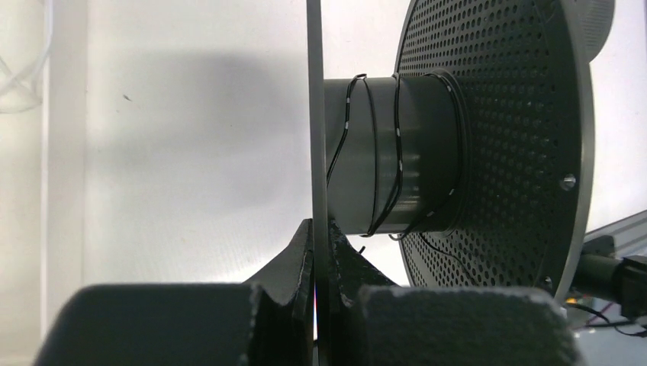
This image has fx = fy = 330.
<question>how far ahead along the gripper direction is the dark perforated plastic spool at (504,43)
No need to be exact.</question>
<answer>0.03 m</answer>
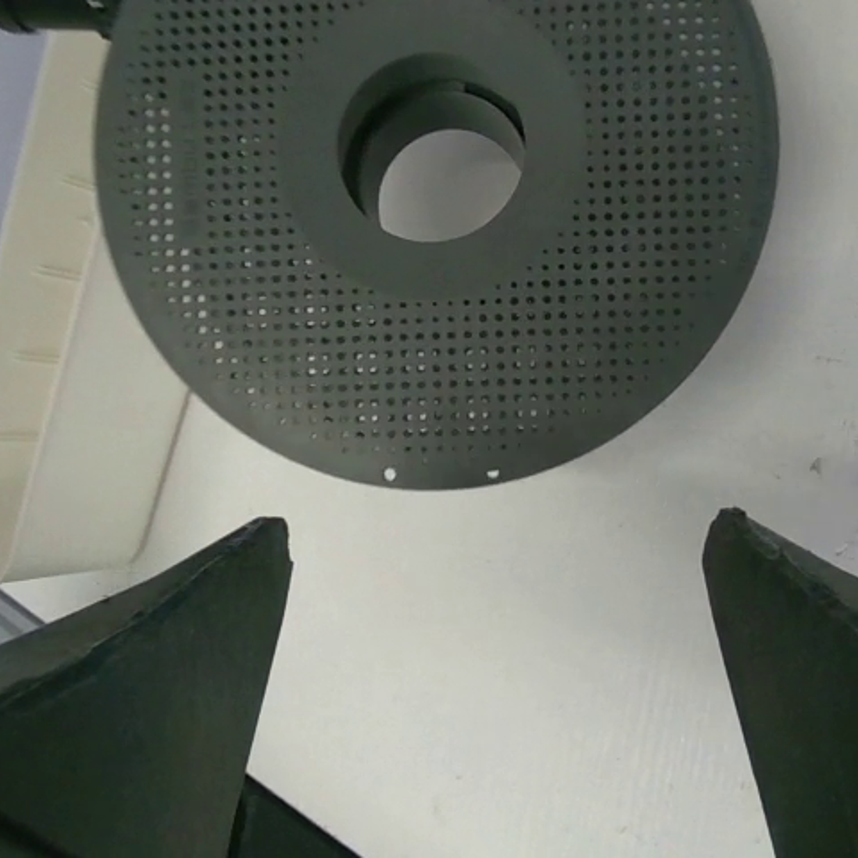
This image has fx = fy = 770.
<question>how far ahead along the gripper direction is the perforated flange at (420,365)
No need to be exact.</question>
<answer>0.07 m</answer>
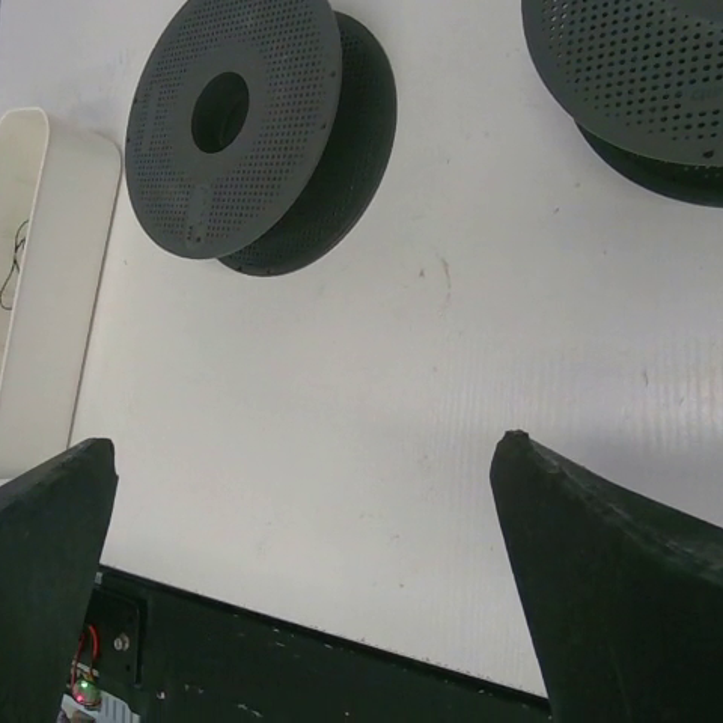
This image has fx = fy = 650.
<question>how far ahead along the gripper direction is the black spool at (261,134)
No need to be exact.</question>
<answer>0.29 m</answer>
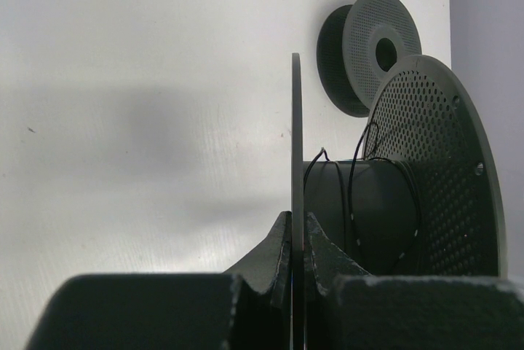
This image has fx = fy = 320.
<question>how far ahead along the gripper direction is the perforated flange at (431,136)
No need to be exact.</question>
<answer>0.04 m</answer>
